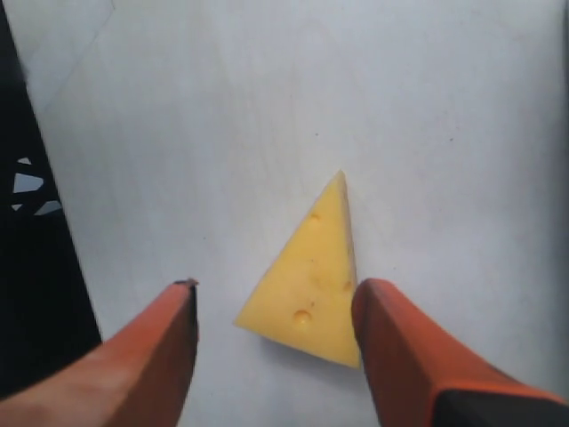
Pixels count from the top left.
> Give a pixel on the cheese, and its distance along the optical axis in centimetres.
[311, 277], 16.0 cm
